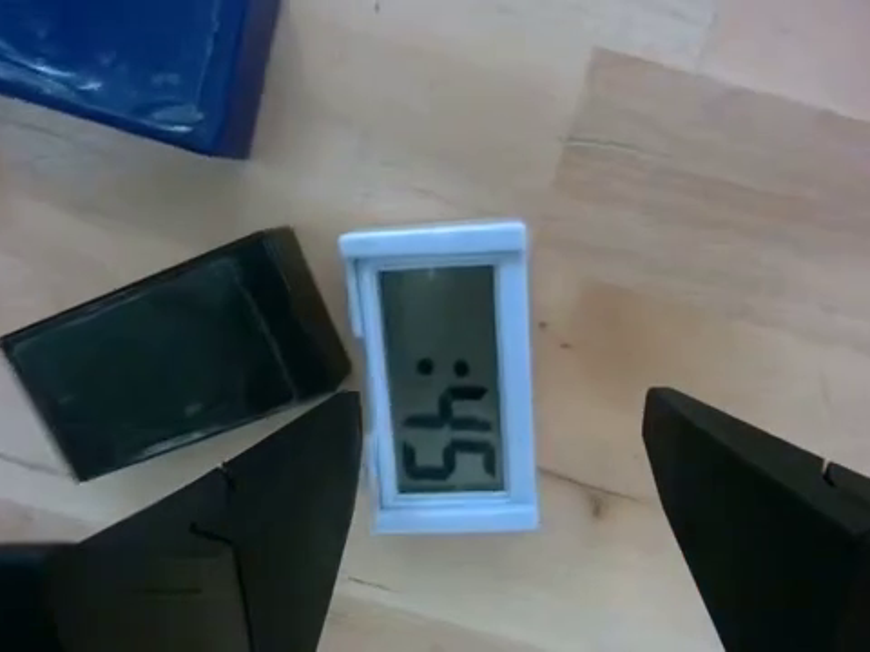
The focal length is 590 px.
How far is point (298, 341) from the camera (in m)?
0.116
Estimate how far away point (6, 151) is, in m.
0.125
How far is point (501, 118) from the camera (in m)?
0.120
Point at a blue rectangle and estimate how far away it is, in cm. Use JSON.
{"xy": [93, 64], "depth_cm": 10.4}
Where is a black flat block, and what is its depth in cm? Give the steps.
Pixel: (156, 372)
Edge pixels: (41, 416), (321, 301)
Size in the image = √((321 - 41)² + (416 - 301)²) = 303 px
Real size ≈ 6.3 cm
Distance = focal length × real size / size in the image = 590 × 6.3 / 303 = 12.3 cm
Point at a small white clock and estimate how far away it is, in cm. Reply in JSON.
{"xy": [437, 377], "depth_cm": 11.8}
